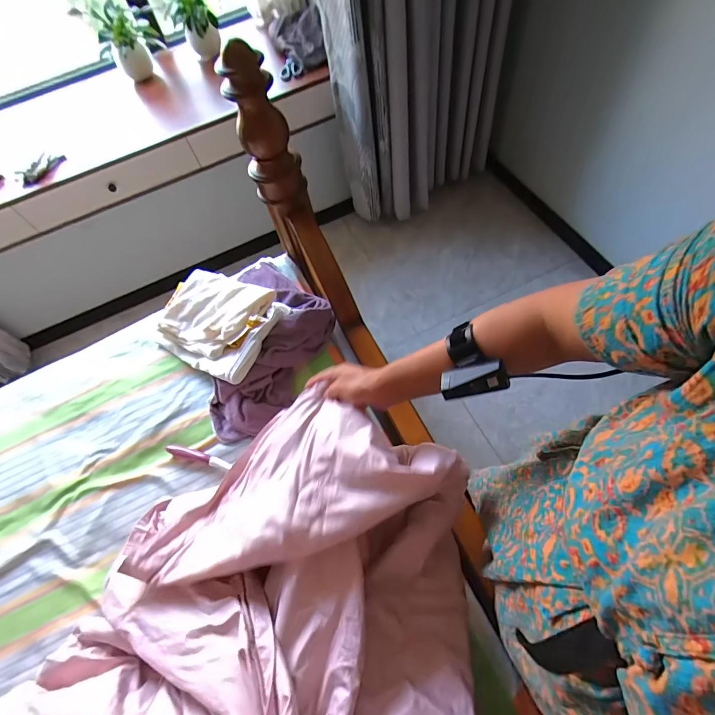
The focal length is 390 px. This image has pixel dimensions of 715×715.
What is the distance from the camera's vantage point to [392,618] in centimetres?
56.5

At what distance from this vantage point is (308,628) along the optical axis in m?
0.514

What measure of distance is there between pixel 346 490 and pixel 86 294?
5.786ft

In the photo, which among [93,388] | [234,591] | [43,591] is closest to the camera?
[234,591]

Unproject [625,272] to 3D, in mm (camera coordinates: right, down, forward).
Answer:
(211, -67, 308)

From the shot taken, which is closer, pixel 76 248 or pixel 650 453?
pixel 650 453

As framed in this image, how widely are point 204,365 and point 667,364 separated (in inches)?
31.29

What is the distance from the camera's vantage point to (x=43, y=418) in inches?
36.43

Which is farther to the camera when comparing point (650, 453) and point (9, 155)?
point (9, 155)

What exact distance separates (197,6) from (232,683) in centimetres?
197.2

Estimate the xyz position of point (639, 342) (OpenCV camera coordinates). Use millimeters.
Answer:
(200, -11, 278)

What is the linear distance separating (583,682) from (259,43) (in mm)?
2072

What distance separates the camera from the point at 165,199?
152.0cm

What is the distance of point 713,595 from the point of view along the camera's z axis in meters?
0.180

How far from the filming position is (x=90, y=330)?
1875mm

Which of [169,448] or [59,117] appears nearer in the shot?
[169,448]

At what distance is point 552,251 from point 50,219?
6.664 ft

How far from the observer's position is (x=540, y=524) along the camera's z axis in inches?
14.76

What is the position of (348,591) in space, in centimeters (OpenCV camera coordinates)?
(-1.2, 31.7, 53.0)

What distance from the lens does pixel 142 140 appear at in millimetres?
1623

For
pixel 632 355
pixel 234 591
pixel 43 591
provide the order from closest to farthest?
pixel 632 355 < pixel 234 591 < pixel 43 591

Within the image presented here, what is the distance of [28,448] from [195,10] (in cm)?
158.1

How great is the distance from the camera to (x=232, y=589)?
0.580m
